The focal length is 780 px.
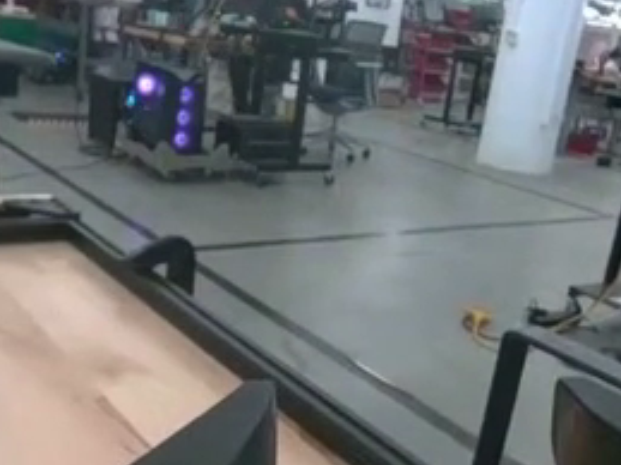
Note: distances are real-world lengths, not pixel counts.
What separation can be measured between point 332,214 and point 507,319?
62.94 inches

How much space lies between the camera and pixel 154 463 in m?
0.08

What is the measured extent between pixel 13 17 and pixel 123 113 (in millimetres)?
984

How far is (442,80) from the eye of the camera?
5914mm

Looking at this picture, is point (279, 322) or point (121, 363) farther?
point (279, 322)

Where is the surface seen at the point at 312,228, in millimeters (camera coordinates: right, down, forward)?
(17, -15, 4293)

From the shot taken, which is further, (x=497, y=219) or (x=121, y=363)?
(x=497, y=219)

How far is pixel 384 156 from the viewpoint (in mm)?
5901

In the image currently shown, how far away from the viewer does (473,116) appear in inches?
234.34

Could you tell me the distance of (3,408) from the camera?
18.61 inches

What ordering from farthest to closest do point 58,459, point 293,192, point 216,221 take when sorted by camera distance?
1. point 293,192
2. point 216,221
3. point 58,459

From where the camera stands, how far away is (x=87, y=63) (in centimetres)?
534.5

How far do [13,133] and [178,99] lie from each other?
1.37 metres

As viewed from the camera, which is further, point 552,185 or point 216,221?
point 552,185

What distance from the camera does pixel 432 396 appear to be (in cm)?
250.7

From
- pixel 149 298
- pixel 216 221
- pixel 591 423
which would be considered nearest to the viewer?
pixel 591 423

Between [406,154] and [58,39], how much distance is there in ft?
8.52

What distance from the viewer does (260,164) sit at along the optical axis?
5.07 m

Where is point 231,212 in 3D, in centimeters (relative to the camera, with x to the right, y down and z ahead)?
(-43.8, -10.9, 440.8)

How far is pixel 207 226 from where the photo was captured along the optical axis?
4028mm

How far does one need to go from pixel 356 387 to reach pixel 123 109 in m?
3.27

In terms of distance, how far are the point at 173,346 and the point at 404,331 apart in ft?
8.14

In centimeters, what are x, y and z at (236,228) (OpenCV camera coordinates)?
(-38.3, -1.4, 409.6)
